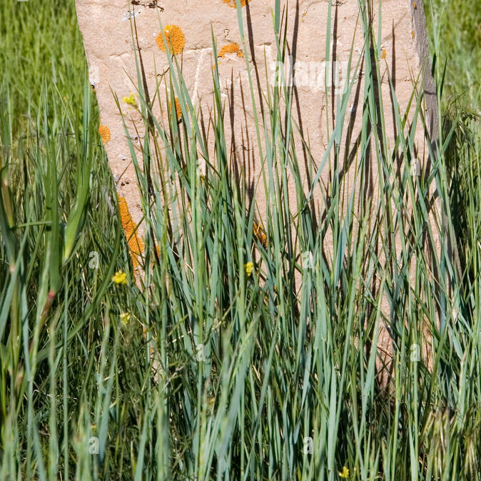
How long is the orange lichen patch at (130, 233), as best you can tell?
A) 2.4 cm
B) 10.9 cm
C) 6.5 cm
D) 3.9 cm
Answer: B) 10.9 cm
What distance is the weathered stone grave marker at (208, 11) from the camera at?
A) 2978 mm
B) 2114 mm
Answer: B) 2114 mm
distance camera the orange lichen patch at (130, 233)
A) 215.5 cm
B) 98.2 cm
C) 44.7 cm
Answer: A) 215.5 cm
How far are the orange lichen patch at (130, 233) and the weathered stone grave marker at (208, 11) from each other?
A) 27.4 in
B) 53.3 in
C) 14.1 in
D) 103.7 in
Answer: C) 14.1 in
